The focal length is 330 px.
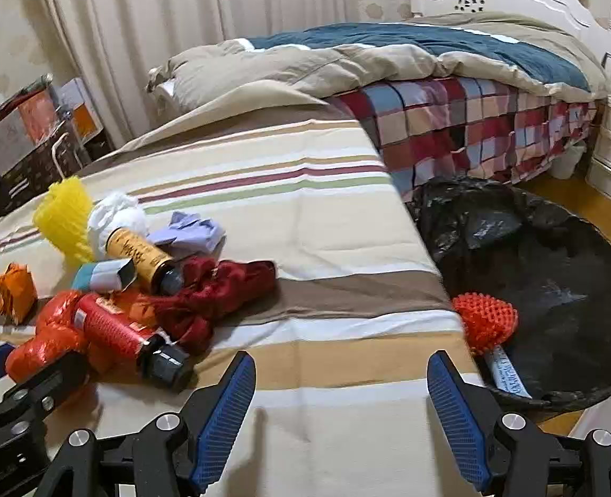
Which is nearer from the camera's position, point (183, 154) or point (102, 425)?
point (102, 425)

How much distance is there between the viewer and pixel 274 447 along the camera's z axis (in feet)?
0.365

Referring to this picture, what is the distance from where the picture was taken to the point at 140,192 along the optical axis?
30.7 centimetres

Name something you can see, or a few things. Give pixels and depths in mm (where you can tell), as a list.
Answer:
- white tube (508,371): 278 mm
- red foam net (487,321)
- black plastic bag (554,273): 298 mm

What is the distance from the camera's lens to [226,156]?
325mm

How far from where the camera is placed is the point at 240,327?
0.522 ft

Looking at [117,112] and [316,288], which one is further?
[117,112]

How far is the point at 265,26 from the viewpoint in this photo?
5.962 feet

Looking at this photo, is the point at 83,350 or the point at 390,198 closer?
the point at 83,350

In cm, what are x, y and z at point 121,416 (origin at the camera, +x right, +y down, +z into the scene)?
(-9.4, 8.0, 12.8)

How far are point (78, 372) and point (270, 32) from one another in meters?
2.310

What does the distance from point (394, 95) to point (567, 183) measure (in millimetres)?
1374

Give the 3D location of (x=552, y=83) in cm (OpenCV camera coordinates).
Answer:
(74.9, -54.9, 71.3)

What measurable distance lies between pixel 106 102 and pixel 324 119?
1827 mm

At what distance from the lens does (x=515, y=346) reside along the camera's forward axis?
0.297 m

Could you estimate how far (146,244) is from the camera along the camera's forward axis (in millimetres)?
182

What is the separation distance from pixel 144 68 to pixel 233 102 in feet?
5.623

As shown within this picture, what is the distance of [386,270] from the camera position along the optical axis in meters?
0.171
